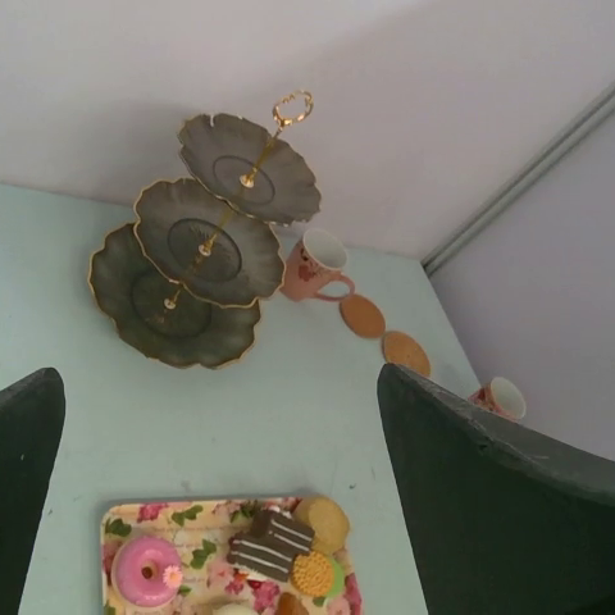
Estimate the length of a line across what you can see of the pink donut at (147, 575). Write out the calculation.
True size ≈ 6.4 cm
Edges: (113, 571), (181, 571)
Apparent size = 181 − 113 = 68 px
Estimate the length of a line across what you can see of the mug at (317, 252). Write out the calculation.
True size ≈ 10.6 cm
Edges: (317, 229), (317, 297)
Apparent size = 297 − 229 = 68 px
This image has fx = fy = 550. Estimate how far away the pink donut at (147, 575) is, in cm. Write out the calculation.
Distance = focal length × true size / apparent size = 550 × 6.4 / 68 = 51.8 cm
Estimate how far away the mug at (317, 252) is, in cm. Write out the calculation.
Distance = focal length × true size / apparent size = 550 × 10.6 / 68 = 85.7 cm
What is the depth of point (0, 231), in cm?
71.6
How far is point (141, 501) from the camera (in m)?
0.595
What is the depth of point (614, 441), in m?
0.827
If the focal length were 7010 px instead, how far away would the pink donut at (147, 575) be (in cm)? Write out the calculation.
Distance = focal length × true size / apparent size = 7010 × 6.4 / 68 = 659.8 cm
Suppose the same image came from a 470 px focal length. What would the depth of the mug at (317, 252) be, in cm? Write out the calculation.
Distance = focal length × true size / apparent size = 470 × 10.6 / 68 = 73.3 cm
